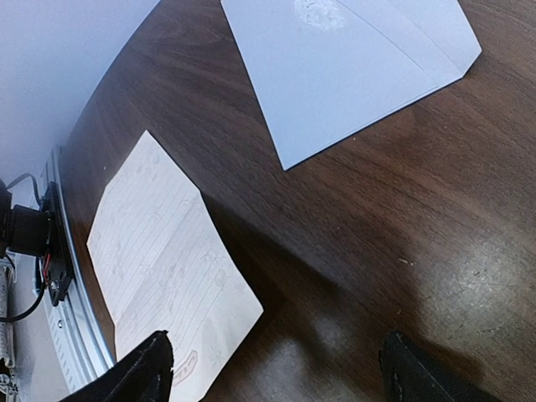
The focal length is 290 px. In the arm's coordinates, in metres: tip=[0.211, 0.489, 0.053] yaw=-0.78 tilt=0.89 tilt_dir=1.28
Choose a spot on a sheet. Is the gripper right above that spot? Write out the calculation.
Sheet: at (168, 275)
Spot straight below the gripper: (315, 337)
Error right in the image ≈ -0.097 m
Error up in the image ≈ 0.033 m
Image right, in the arm's axes = (cos(yaw), sin(yaw)) = (cos(-0.78), sin(-0.78)) = (0.711, -0.703)
Image up, in the arm's axes = (-sin(yaw), cos(yaw)) = (0.703, 0.711)
Move = error right · image right + error up · image up = -0.097 · (0.711, -0.703) + 0.033 · (0.703, 0.711) = (-0.046, 0.092) m
Goal = tip + move = (0.211, 0.489) + (-0.046, 0.092) = (0.165, 0.581) m
Length of the move = √((-0.046)² + 0.092²) = 0.103 m
Lined up (within 0.02 m)? 0.103 ≥ 0.02, so no
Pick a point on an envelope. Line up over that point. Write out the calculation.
Envelope: at (333, 66)
Spot straight below the gripper: (315, 337)
Error right in the image ≈ 0.026 m
Error up in the image ≈ 0.146 m
Image right, in the arm's axes = (cos(yaw), sin(yaw)) = (cos(-0.78), sin(-0.78)) = (0.711, -0.703)
Image up, in the arm's axes = (-sin(yaw), cos(yaw)) = (0.703, 0.711)
Move = error right · image right + error up · image up = 0.026 · (0.711, -0.703) + 0.146 · (0.703, 0.711) = (0.121, 0.086) m
Goal = tip + move = (0.211, 0.489) + (0.121, 0.086) = (0.332, 0.575) m
Length of the move = √(0.121² + 0.086²) = 0.148 m
Lined up before the move (within 0.02 m)? 0.148 ≥ 0.02, so no
